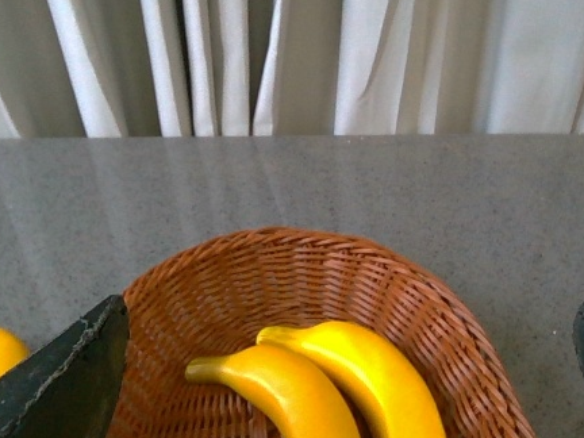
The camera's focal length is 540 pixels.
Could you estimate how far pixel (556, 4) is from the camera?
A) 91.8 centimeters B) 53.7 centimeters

B

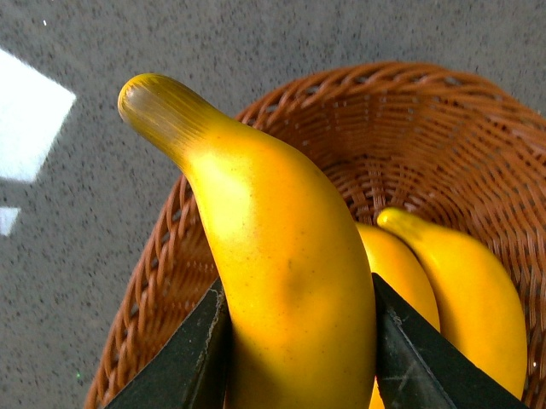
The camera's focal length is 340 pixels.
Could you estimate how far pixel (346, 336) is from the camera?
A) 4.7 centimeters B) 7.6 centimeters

B

